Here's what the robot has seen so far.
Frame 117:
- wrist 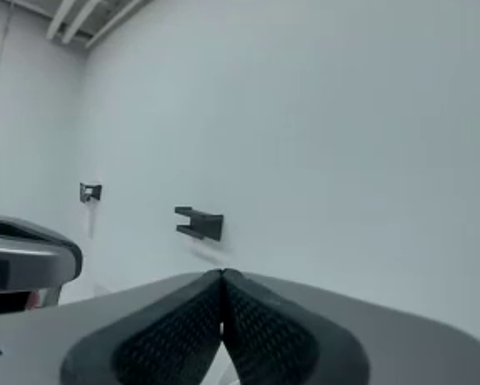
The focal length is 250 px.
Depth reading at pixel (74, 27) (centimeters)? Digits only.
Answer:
171.3
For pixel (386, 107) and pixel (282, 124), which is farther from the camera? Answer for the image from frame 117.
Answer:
pixel (282, 124)
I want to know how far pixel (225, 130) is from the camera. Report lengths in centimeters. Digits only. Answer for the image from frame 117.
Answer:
90.8
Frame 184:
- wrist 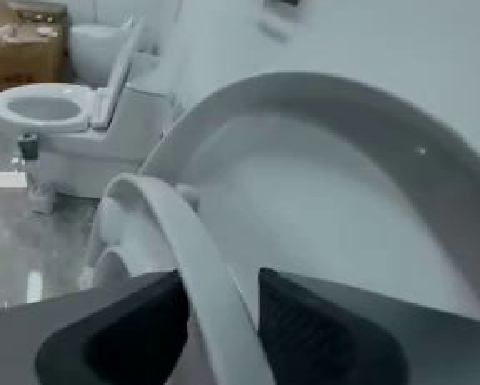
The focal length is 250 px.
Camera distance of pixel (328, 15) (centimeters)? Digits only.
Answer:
37.4
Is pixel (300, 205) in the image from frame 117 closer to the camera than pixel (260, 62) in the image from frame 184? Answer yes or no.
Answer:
no
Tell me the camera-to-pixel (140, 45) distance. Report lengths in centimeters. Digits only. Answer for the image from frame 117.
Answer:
141.0
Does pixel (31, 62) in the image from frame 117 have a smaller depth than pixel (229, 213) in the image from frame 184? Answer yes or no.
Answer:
no
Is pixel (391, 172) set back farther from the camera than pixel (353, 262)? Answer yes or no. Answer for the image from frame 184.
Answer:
no
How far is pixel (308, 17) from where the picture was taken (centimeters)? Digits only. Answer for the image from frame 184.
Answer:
41.5
